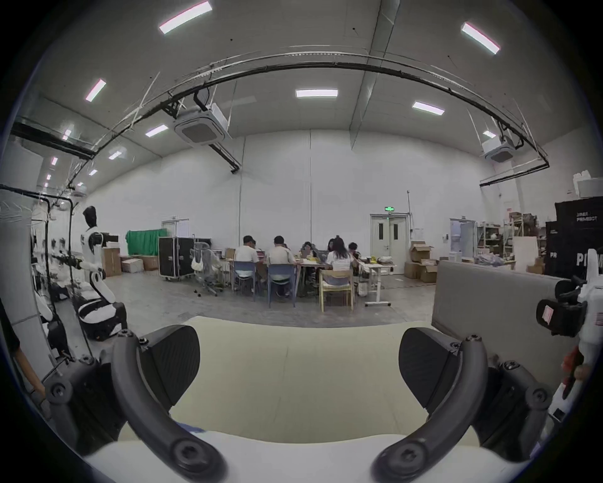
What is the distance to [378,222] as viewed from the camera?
5998 mm

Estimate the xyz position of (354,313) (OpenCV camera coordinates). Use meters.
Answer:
(0.874, 1.186, 2.735)

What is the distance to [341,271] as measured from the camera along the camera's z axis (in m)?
2.859

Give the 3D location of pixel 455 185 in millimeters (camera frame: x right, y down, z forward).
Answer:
(6747, -2495, 5686)

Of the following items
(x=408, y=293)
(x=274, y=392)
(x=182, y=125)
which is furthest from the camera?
(x=408, y=293)

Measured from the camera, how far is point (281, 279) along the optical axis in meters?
3.147

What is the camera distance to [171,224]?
21.136 ft

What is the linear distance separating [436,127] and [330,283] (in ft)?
23.920

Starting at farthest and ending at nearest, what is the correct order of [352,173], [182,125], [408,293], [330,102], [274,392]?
[352,173]
[330,102]
[408,293]
[182,125]
[274,392]

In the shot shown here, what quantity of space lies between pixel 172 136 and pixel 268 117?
410.2 cm

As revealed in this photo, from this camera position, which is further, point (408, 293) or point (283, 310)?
point (408, 293)

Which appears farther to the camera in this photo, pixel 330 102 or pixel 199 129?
pixel 330 102

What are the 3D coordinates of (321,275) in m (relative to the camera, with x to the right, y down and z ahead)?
(0.352, 0.597, 3.141)

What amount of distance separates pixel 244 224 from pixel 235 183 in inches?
64.64

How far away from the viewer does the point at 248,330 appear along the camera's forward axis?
1.197 metres

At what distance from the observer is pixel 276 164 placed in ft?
20.138

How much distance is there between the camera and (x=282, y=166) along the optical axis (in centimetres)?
612.5

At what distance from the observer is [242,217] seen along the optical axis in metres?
6.210

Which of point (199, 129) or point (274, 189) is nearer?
point (199, 129)

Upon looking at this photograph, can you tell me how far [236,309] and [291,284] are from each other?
111.5 cm

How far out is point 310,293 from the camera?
4.013 m

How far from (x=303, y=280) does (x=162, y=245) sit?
13.775ft

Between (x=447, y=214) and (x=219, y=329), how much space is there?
8.242 metres
